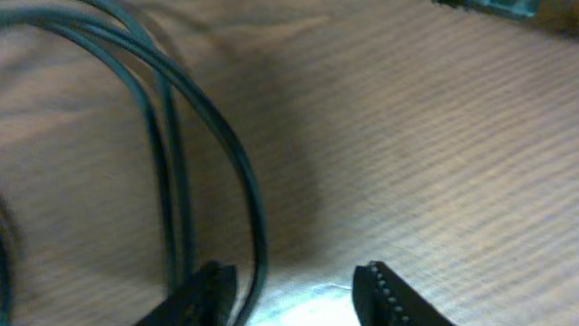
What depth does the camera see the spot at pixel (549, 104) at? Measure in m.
0.14
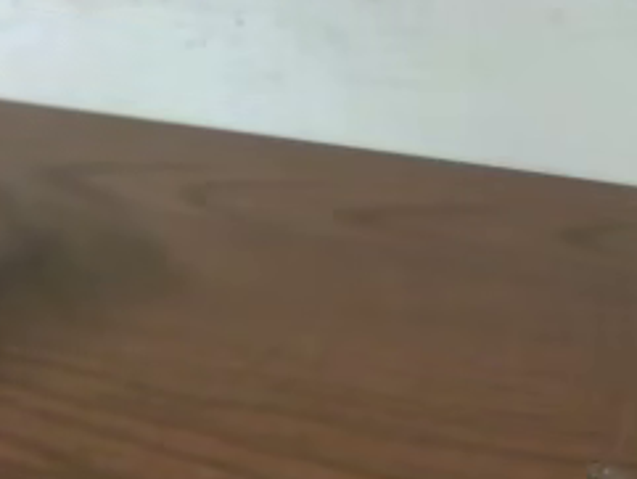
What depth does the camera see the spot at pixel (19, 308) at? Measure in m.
0.45
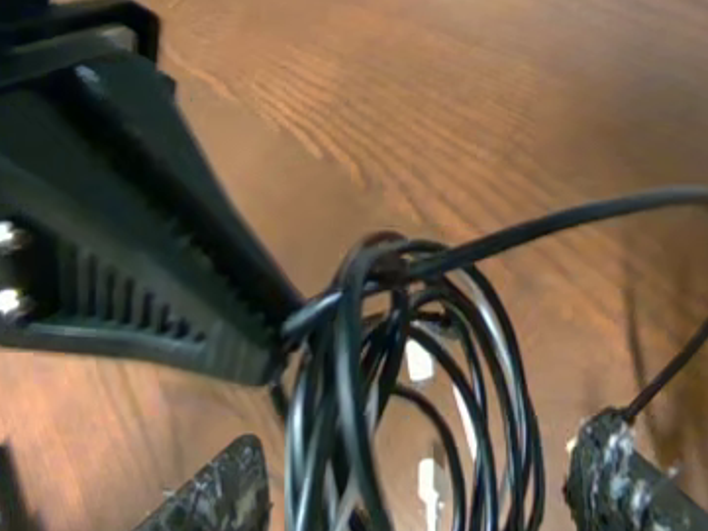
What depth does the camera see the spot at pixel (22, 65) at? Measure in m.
0.14
